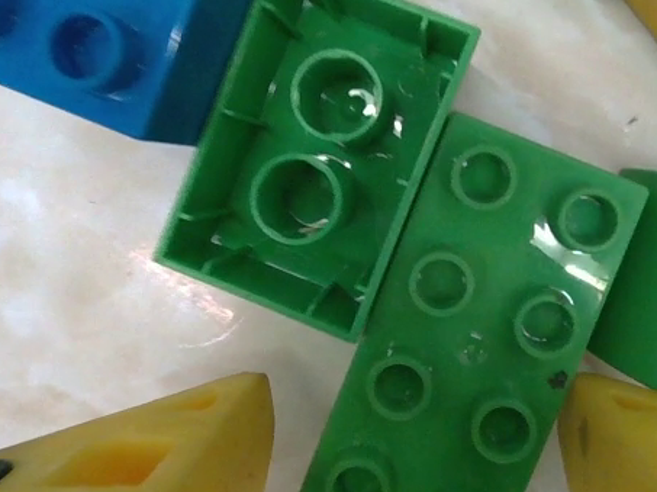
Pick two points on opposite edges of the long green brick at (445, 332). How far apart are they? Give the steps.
True size ≈ 2.9 cm
Edge pixels: (375, 304), (567, 381)
Size in the image = sqrt((567 - 375)^2 + (381 - 304)^2) = 207 px
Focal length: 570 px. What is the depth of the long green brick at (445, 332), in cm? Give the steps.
Distance from the camera = focal length * true size / size in the image = 570 * 2.9 / 207 = 8.0 cm
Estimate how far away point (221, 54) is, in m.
0.083
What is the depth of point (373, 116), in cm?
8.2
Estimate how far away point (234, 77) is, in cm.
8.1
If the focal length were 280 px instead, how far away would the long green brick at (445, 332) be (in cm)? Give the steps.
Distance from the camera = focal length * true size / size in the image = 280 * 2.9 / 207 = 3.9 cm
